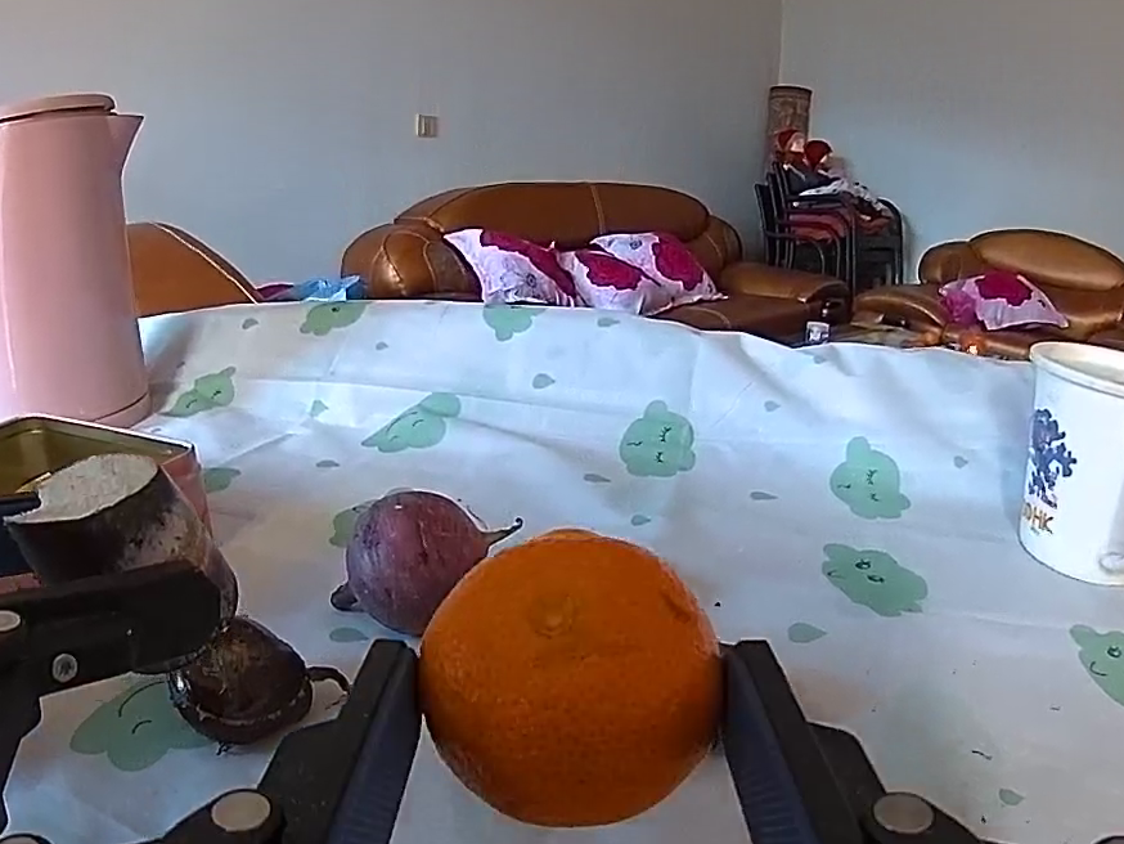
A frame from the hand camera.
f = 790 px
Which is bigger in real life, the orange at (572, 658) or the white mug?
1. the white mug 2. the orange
1.
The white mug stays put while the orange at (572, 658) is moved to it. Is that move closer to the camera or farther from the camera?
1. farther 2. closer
1.
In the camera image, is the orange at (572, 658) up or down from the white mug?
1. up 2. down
2.
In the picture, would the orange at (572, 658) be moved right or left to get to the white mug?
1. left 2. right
2.
